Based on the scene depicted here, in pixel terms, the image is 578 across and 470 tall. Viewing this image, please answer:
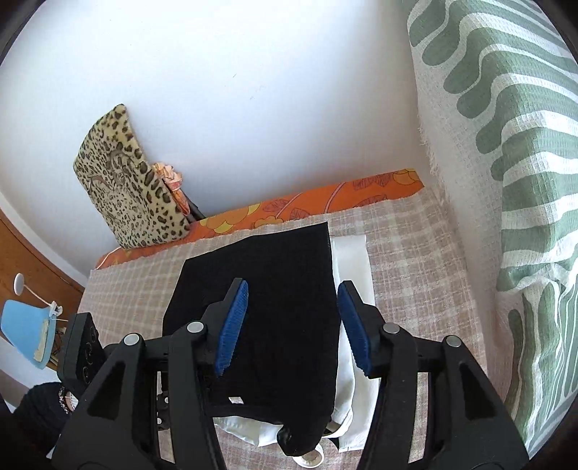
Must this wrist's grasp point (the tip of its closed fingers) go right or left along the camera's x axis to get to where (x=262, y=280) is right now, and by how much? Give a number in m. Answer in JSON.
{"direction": "left", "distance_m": 0.029}

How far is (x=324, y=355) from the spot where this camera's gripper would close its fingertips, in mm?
69

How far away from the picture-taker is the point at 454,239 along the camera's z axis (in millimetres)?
227

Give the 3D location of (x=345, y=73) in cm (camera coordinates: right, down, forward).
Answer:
(9.2, -25.7, 29.7)

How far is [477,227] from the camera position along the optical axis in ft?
0.74

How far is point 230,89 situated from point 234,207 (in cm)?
28.9

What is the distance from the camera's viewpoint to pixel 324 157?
42.0 cm

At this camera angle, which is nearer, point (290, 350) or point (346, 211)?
point (290, 350)

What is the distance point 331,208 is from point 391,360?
1.045ft

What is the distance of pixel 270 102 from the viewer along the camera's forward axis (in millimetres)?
354

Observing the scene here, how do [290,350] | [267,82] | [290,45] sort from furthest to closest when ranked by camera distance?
[267,82], [290,45], [290,350]

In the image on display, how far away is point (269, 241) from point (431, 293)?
7.89 inches

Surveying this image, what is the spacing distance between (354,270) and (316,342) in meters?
0.09

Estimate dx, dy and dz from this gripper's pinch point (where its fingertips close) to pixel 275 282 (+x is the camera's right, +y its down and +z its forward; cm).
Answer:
(-1.6, 1.5, 8.1)

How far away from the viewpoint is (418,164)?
359 mm

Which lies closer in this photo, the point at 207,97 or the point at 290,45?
the point at 290,45

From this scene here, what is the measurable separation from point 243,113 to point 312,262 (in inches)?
12.59

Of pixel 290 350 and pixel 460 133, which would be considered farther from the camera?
pixel 460 133

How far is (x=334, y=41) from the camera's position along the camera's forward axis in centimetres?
25.9

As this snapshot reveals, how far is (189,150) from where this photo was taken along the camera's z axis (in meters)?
0.44

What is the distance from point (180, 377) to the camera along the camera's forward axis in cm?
4.8

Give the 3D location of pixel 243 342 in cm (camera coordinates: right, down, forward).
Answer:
(-4.3, 10.5, 18.3)

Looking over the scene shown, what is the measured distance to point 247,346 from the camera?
179mm

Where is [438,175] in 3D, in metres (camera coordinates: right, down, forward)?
(0.223, -0.079, 0.274)

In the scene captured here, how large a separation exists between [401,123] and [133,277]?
2.361ft

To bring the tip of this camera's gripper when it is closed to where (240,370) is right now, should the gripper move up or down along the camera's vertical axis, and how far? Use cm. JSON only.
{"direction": "down", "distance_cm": 9.3}

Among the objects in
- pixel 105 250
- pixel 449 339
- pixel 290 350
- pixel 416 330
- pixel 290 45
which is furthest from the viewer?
pixel 105 250
